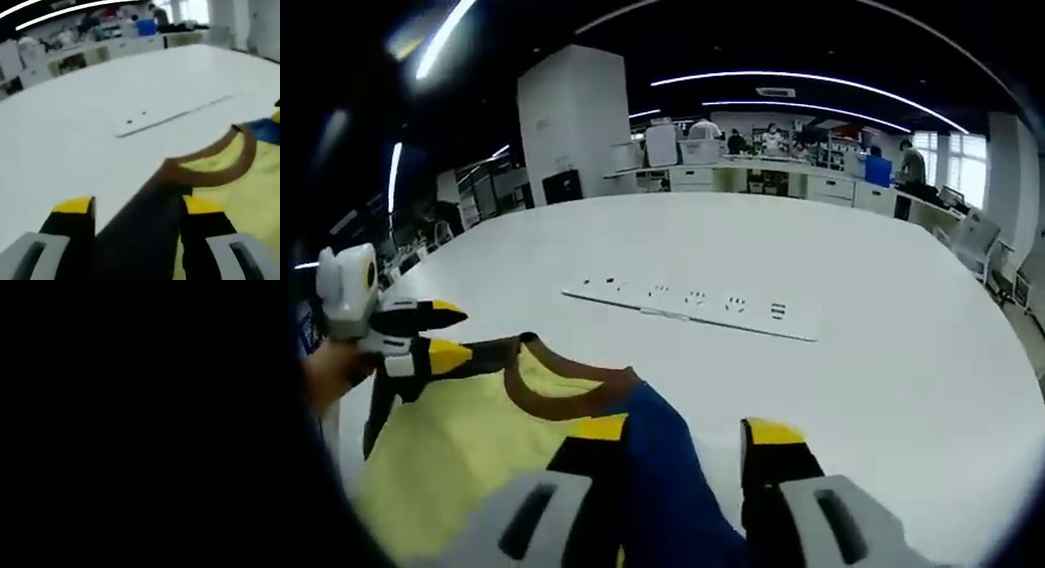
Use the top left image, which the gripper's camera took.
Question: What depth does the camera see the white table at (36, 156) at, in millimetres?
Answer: 234

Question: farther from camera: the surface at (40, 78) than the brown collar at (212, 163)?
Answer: Yes

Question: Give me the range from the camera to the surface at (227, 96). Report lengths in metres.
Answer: 0.304

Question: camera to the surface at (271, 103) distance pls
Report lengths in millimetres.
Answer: 262

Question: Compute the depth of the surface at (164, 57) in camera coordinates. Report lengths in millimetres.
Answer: 648

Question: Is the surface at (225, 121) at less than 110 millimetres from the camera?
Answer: No

